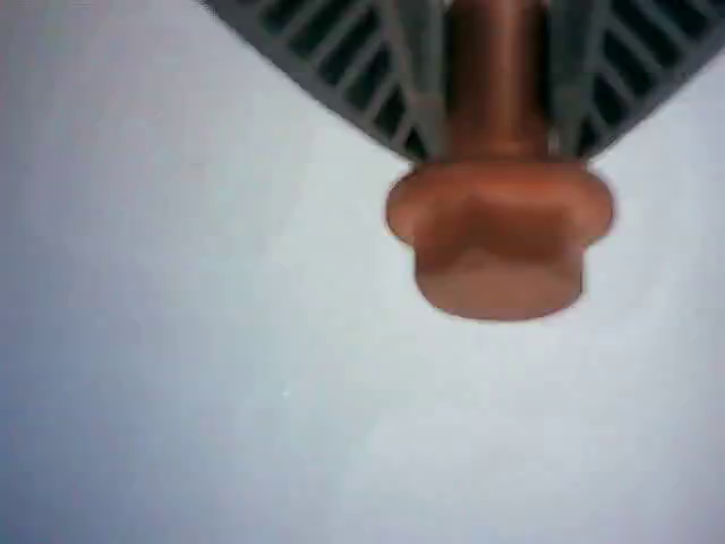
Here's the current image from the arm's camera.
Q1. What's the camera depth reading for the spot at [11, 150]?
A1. ~20.6 cm

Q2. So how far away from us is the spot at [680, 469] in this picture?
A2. ~24.4 cm

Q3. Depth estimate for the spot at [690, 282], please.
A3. ~21.2 cm

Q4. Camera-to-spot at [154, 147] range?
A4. ~20.2 cm

